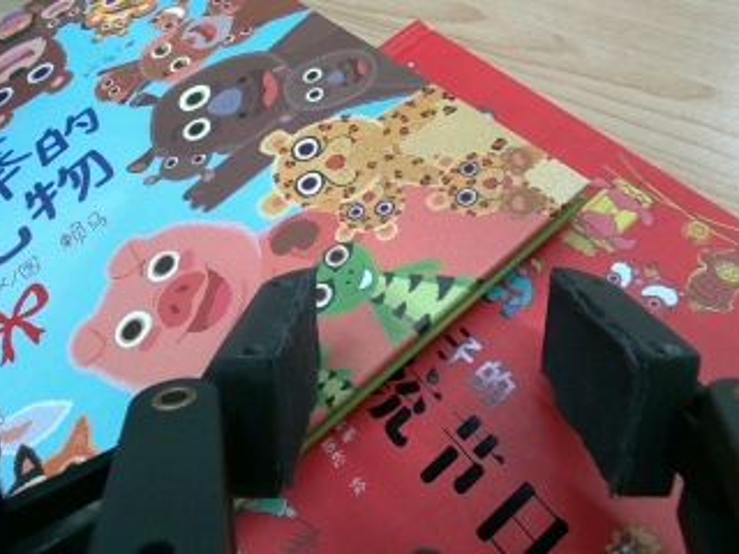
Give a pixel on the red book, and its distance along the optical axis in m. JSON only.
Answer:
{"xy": [652, 266], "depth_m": 0.119}

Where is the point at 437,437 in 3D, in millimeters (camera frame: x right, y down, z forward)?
(15, 36, 113)

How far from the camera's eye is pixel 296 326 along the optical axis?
0.079 meters

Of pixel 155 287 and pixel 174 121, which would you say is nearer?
pixel 155 287

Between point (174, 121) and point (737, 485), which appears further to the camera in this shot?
point (174, 121)

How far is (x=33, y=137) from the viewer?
18.1 centimetres

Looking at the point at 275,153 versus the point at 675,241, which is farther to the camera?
the point at 275,153

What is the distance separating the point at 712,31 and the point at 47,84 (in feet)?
0.789

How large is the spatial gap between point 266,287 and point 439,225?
1.94 inches

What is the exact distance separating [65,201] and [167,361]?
74 millimetres

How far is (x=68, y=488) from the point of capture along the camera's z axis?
0.065 meters

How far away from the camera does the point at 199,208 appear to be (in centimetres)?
14.3

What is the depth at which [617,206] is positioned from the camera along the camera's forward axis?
12.8cm

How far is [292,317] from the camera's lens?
78 millimetres

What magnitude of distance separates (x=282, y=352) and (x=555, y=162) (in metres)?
0.085

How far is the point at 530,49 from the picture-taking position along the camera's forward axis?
17.4 centimetres

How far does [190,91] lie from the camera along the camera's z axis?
172 mm

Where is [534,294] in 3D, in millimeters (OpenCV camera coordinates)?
(41, 4, 122)
